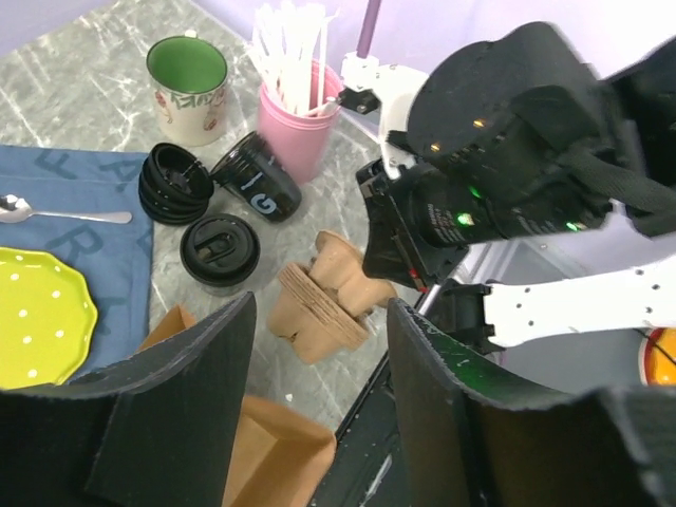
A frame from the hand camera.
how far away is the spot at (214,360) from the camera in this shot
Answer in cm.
10.3
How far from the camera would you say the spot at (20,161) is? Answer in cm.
54.3
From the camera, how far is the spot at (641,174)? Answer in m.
0.181
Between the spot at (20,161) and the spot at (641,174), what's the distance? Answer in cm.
66.9
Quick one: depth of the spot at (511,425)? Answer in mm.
46
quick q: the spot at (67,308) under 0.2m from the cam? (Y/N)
N
